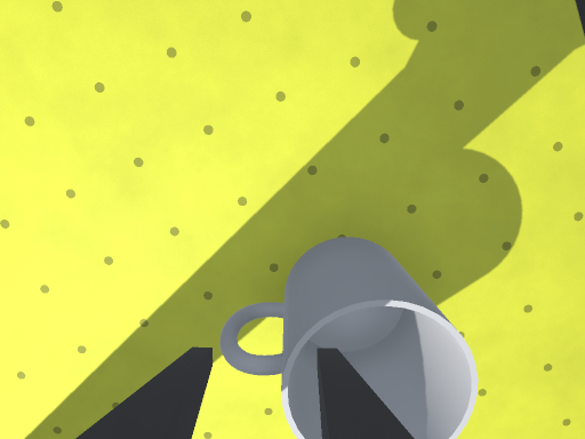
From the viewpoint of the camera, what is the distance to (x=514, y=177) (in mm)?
274

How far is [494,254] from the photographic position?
285 millimetres

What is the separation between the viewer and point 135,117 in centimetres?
26.3

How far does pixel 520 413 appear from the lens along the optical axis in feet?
1.027

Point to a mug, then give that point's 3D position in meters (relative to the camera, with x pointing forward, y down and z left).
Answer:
(367, 337), at (0.294, 0.089, -0.056)

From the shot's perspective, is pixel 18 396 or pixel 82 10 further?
pixel 18 396

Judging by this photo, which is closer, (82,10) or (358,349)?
(82,10)

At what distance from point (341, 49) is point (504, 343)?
24.9cm

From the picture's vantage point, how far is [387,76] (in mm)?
259

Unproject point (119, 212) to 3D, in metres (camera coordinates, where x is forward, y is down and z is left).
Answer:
(0.277, -0.005, 0.123)

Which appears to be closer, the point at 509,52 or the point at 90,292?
the point at 509,52

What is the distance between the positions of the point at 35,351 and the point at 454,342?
0.979ft

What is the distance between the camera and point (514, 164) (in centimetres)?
27.2

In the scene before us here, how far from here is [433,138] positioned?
26.8cm

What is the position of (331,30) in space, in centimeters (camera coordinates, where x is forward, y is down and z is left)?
(25.3, -12.3, -2.6)

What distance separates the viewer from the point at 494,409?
31.2 centimetres

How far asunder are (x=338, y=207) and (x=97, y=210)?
0.171 m

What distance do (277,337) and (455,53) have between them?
236 millimetres
